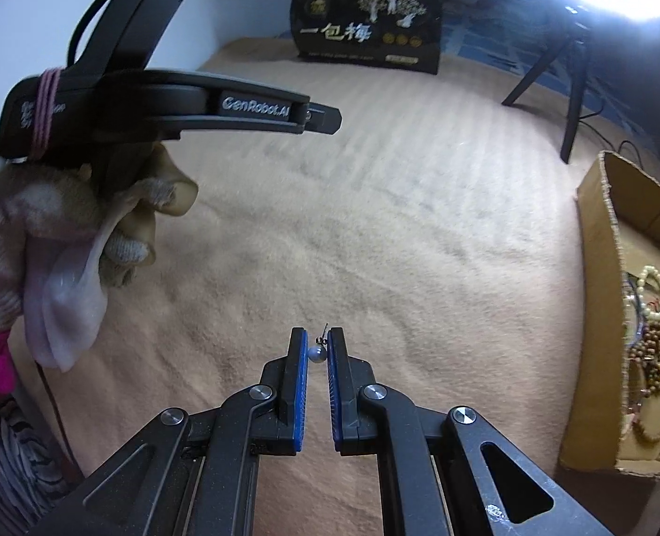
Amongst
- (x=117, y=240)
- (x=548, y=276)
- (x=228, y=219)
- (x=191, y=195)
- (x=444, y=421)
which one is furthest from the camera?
(x=228, y=219)

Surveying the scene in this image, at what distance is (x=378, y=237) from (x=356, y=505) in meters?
0.182

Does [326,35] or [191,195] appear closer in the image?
[191,195]

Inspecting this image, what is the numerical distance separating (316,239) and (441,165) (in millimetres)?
137

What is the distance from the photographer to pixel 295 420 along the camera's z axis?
0.236 feet

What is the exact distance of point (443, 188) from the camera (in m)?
0.227

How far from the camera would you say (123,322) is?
0.651 ft

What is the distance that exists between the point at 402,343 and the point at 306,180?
15.9 centimetres

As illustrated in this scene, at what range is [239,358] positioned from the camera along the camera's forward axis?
176 millimetres

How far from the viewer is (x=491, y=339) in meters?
0.162

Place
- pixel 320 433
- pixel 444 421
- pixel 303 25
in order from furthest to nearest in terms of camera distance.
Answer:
pixel 303 25 > pixel 320 433 > pixel 444 421

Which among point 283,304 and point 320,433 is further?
point 283,304

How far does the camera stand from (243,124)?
0.085 meters

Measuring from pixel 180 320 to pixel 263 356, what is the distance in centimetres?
7.3

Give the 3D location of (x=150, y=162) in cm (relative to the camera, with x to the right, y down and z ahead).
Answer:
(-7.6, -4.5, 10.0)

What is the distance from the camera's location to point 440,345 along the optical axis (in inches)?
6.54

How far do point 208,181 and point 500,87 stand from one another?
429mm

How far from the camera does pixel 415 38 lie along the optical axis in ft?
0.985

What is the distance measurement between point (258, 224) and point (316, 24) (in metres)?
0.356

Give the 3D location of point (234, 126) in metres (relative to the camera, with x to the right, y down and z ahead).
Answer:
(-0.031, -0.046, 0.083)

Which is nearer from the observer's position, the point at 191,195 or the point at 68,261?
the point at 68,261

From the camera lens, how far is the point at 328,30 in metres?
0.330

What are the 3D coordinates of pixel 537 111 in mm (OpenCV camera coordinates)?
(302, -220, 288)
